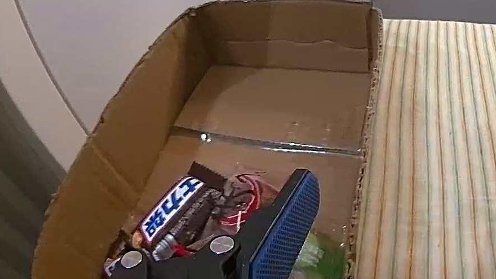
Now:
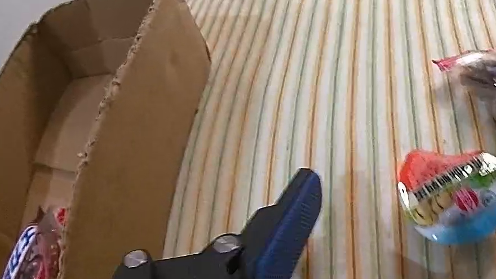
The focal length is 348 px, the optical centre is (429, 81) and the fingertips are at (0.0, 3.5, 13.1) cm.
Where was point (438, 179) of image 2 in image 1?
out of view
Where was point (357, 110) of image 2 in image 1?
[490, 118]
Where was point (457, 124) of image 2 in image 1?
out of view
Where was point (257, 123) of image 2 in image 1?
[424, 120]
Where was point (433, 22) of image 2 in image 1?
out of view
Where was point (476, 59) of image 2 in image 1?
out of view
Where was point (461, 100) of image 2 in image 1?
out of view
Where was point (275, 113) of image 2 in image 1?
[437, 114]
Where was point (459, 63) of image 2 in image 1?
out of view
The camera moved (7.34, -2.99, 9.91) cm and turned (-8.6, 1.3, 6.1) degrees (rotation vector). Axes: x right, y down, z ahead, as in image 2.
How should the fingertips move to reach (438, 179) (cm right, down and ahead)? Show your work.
Match in image 1: out of view, so can't triangulate
Depth ≈ 12.1 cm
Right of the camera = (x - centre x) * depth / focal length = (438 - 429) * 12.1 / 348 = 0.3 cm
Down from the camera = (y - centre y) * depth / focal length = (179 - 81) * 12.1 / 348 = 3.4 cm
From the fingertips = (right, down, depth) - fingertips = (0.3, 3.4, 12.1) - (0.0, 3.5, 13.1) = (0.3, -0.1, -1.0) cm
Between the fingers? yes
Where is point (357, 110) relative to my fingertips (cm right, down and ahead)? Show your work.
Match in image 1: (490, 118)
Lens distortion: small
Without the rotation = (490, 118) rotated by (8.6, -1.3, -6.1) degrees = (482, 59)
Shift in x = 482 - 357 = 125 px
Pixels from centre = 482 - 429 = 53 px
Depth = (focal length * move right - pixels from centre * move ahead) / shift = (348 * 7.34 - 53 * 9.91) / 125 = (2554.32 - 525.23) / 125 = 2029.09 / 125 = 16.2 cm
Right of the camera = (x - centre x) * depth / focal length = (357 - 429) * 16.2 / 348 = -3.4 cm
Down from the camera = (y - centre y) * depth / focal length = (110 - 81) * 16.2 / 348 = 1.3 cm
From the fingertips = (right, down, depth) - fingertips = (-3.4, 1.3, 16.2) - (0.0, 3.5, 13.1) = (-3.4, -2.2, 3.1) cm
Between the fingers? no
